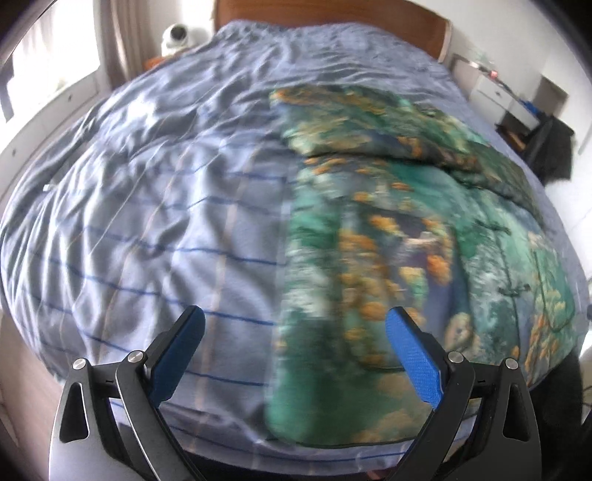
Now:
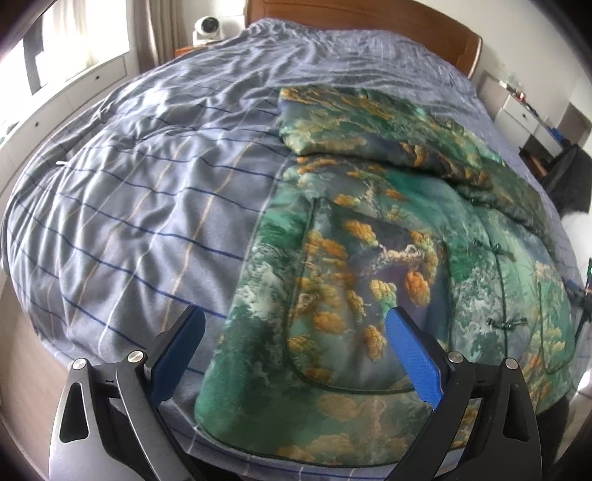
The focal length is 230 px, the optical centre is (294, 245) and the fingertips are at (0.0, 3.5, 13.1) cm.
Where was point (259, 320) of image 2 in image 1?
[318, 320]
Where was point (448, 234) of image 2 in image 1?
[453, 218]
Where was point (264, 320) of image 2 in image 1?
[323, 319]
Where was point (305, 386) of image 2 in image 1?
[364, 373]
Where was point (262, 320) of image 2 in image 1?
[322, 320]
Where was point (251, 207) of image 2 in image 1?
[272, 212]
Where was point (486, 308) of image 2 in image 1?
[494, 279]
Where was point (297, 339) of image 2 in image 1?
[352, 331]
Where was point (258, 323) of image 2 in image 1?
[318, 323]
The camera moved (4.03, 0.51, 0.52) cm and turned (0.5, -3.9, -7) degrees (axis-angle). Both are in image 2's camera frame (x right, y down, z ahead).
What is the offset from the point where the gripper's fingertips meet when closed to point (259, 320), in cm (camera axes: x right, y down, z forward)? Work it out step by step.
Match in image 1: (318, 320)
Lens distortion: small
Corrected for the turn = (318, 320) rotated by (-0.5, 3.9, 7) degrees = (324, 326)
Parallax in x = 324 − 259 = 65 px
Pixels from centre = 324 − 294 = 30 px
Depth = (focal length × move right − pixels from centre × move ahead) ÷ parallax = (230 × 4.03 − 30 × 0.52) ÷ 65 = (926.9 − 15.6) ÷ 65 = 911.3 ÷ 65 = 14.0 cm
Right of the camera ≈ -2.2 cm
Down from the camera ≈ 4.8 cm
From the fingertips = (right, down, depth) − fingertips = (-2.2, 4.8, 14.0) − (0.0, 3.5, 13.1) = (-2.2, 1.3, 0.9) cm
Would the fingertips close on that exact spot? maybe
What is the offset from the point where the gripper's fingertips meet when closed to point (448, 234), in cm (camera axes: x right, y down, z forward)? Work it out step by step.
Match in image 1: (453, 218)
Lens distortion: too large to triangulate
Depth by eye ≈ 20.4 cm
Right of the camera ≈ 16.5 cm
Down from the camera ≈ -1.2 cm
From the fingertips = (right, down, depth) − fingertips = (16.5, -1.2, 20.4) − (0.0, 3.5, 13.1) = (16.5, -4.7, 7.3) cm
Would the fingertips close on that exact spot? no
